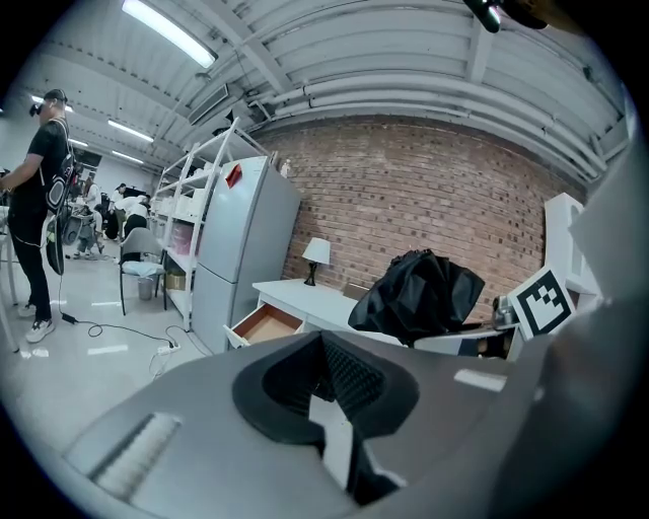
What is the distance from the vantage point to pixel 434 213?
40.15 inches

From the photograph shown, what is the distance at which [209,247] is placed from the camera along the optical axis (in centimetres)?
98.0

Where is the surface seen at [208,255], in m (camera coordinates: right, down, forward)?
(-0.845, -0.014, 0.979)

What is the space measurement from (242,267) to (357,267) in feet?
2.776

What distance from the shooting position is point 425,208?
104.8 cm

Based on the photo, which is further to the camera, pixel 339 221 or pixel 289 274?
pixel 289 274

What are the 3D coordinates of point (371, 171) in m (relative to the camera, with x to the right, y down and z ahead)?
(0.434, -0.767, 1.221)

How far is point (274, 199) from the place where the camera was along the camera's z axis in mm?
1041

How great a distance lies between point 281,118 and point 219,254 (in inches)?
74.37

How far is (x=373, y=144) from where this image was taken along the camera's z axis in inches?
48.38

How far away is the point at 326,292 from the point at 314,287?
0.103 meters

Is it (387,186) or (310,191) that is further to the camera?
(310,191)

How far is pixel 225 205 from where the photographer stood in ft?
3.093

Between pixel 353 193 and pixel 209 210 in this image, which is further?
pixel 353 193

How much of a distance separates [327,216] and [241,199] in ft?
2.365

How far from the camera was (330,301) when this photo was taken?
36.23 inches

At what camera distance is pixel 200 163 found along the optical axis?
1.684 meters
